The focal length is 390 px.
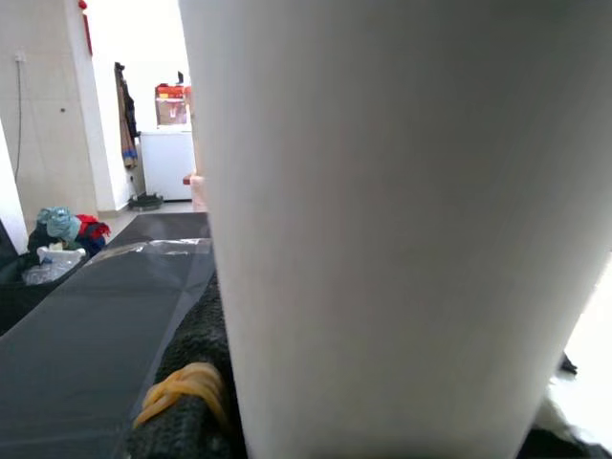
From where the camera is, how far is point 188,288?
45.9cm

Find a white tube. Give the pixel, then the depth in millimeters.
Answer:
(382, 219), 44 millimeters

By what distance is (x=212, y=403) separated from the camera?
0.201ft

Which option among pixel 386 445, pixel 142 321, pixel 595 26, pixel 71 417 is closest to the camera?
pixel 595 26

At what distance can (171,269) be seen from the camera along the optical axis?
512 mm

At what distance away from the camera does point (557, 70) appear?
0.04 m

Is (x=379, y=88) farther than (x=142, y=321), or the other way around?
(x=142, y=321)

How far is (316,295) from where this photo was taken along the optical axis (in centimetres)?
5.0

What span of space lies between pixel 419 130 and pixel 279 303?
2.8 cm

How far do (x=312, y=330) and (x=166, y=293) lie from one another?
1.407 ft

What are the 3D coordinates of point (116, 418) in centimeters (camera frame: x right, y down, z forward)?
(-12.8, 13.1, 25.8)

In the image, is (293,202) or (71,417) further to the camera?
(71,417)

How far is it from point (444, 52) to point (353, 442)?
54 millimetres

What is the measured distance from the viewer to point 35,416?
0.845 feet

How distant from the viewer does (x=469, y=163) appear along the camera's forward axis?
0.134 feet

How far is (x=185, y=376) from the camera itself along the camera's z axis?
62 millimetres

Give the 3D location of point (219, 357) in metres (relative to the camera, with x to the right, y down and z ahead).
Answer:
(-0.014, 0.022, 0.064)

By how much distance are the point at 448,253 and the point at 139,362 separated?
1.096 feet
